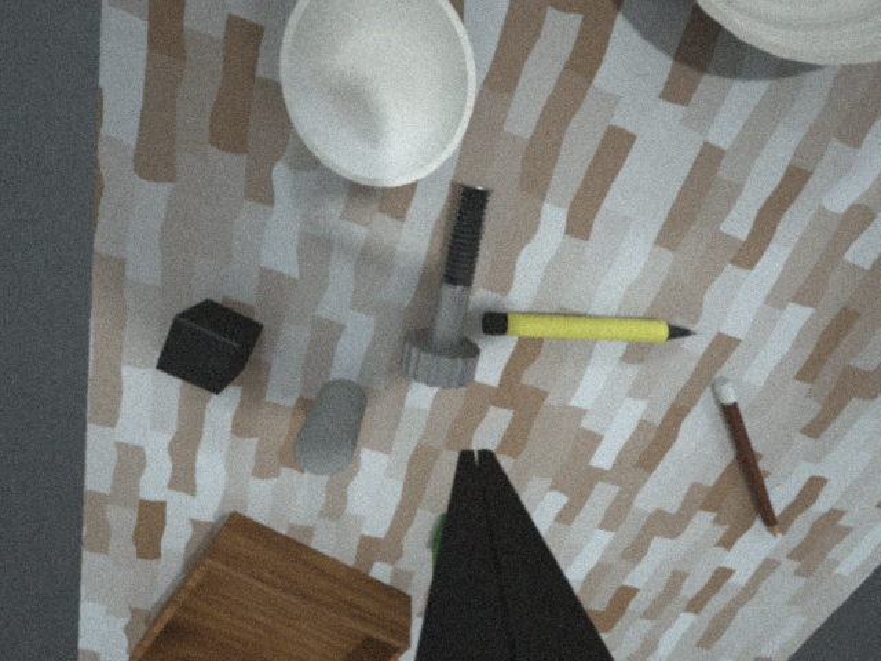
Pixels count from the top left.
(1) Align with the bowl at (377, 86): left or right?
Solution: left
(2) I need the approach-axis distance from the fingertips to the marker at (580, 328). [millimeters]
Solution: ~97 mm
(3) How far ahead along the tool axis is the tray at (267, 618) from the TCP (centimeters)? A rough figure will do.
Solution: ~11 cm
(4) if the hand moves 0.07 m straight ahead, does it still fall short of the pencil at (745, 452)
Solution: yes
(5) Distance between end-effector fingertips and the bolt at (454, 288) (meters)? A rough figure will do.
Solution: ~0.08 m
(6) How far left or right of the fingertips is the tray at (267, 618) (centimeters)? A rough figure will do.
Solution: 13 cm to the left
